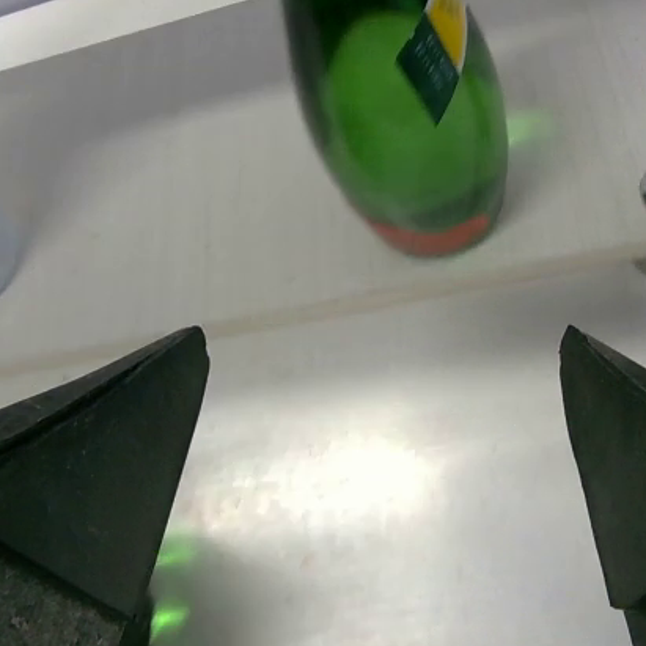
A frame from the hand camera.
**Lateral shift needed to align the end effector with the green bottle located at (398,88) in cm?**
right 0.3 cm

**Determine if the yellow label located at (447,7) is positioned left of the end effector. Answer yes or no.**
no

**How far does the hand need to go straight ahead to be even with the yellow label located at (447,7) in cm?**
8.2 cm

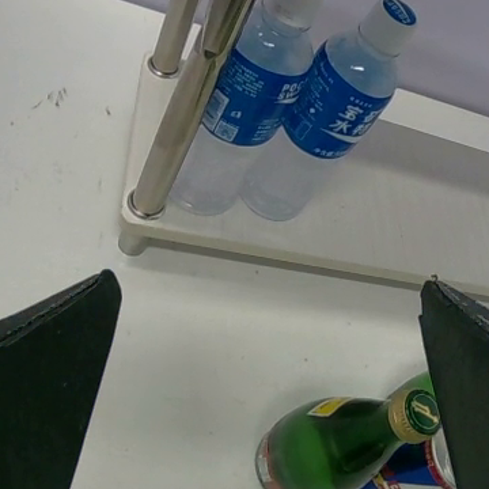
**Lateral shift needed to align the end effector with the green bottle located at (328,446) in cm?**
right 3.1 cm

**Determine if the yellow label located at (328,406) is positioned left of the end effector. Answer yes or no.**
no

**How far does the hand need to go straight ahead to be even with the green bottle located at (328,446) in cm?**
2.6 cm

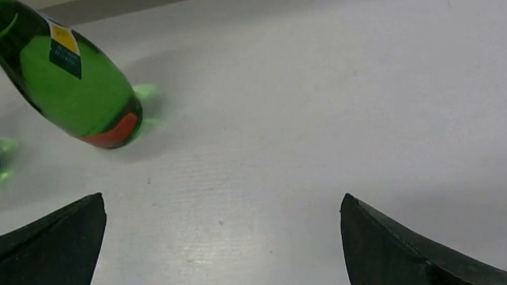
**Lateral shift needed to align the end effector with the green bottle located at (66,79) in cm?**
left 11.0 cm

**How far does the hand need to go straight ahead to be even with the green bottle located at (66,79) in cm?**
13.5 cm

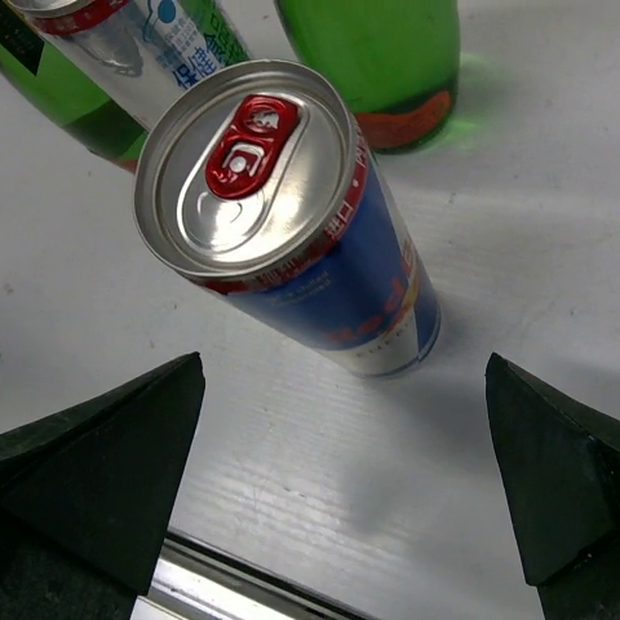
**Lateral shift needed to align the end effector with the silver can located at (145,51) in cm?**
left 6.2 cm

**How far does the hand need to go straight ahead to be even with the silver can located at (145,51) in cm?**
8.0 cm

